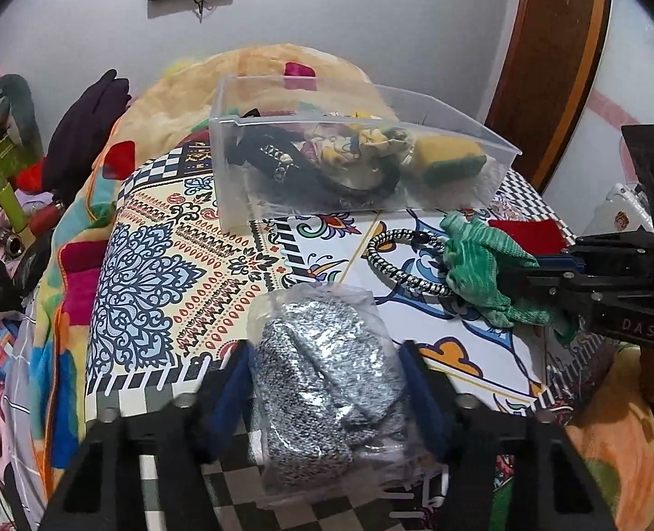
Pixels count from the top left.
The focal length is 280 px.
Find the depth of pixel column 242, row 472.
8.6 centimeters

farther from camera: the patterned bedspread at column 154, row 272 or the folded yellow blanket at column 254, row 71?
the folded yellow blanket

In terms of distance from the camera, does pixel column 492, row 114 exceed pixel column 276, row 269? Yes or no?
yes

